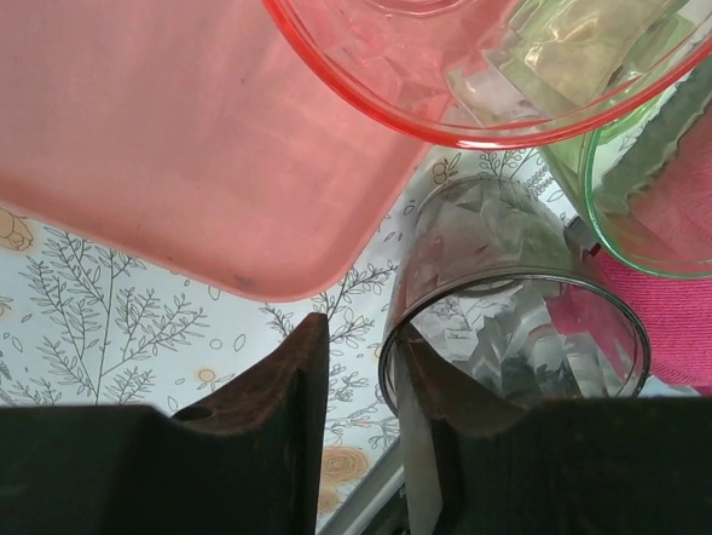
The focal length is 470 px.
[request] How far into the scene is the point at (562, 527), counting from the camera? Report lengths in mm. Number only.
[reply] 33
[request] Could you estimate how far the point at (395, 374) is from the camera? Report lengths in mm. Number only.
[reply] 133
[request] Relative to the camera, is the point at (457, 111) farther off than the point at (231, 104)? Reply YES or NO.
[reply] NO
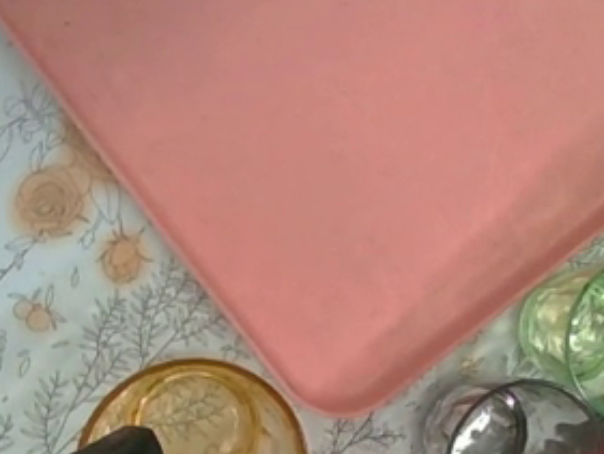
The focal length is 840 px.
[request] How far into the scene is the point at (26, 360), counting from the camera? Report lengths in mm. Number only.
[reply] 388
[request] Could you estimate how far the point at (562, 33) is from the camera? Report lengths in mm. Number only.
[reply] 425
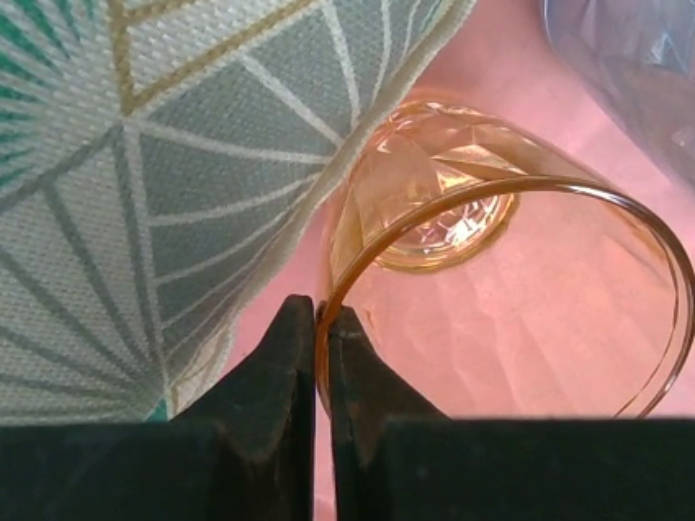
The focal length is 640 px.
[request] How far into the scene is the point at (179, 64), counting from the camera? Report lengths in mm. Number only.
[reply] 84
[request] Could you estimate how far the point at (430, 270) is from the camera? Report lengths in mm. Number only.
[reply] 216
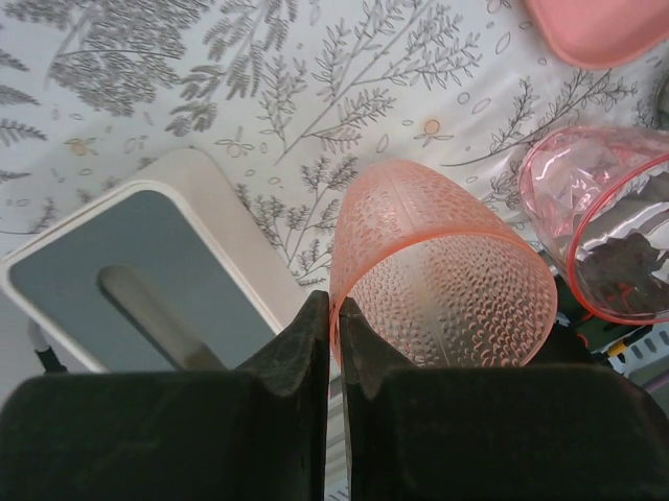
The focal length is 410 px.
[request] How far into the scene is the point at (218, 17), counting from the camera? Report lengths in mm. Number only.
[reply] 210
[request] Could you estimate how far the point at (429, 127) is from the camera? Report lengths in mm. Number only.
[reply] 235
